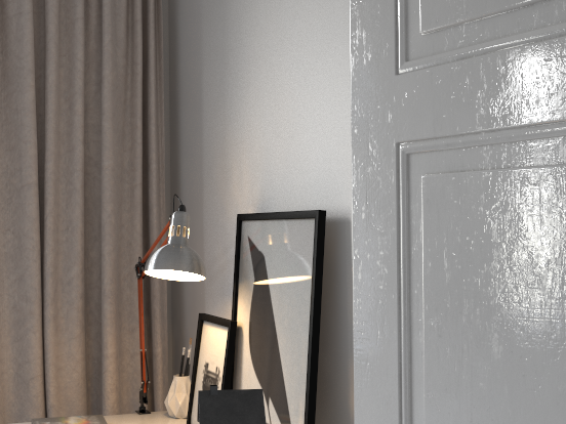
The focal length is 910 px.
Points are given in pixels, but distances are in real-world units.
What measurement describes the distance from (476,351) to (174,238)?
119cm

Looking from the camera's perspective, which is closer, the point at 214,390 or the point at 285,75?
the point at 214,390

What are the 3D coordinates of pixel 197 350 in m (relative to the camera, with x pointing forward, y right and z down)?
(2.58, -0.24, 0.40)

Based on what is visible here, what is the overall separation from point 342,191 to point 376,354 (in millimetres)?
520

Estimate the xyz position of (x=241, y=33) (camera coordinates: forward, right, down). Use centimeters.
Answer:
(254, -12, -50)

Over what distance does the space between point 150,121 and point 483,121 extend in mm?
1816

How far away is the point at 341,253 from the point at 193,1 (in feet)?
4.19

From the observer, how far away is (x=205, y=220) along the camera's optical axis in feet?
9.28

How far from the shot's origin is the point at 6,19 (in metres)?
2.86

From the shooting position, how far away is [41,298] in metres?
2.85

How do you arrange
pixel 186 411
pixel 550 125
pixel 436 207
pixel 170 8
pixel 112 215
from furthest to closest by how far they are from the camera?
pixel 170 8 → pixel 112 215 → pixel 186 411 → pixel 436 207 → pixel 550 125

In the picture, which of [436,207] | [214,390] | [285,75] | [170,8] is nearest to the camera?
[436,207]

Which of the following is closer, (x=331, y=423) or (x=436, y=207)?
(x=436, y=207)

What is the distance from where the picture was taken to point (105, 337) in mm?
2870

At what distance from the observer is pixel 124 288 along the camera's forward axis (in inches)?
117

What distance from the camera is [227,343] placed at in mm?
2367

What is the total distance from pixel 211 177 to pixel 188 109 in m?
0.33

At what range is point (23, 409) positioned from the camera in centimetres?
281

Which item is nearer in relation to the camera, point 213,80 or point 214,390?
point 214,390

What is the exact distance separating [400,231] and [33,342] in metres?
1.67

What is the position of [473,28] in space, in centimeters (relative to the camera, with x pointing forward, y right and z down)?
(138, 28, -27)

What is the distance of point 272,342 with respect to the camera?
2182 millimetres

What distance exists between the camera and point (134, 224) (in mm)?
2980
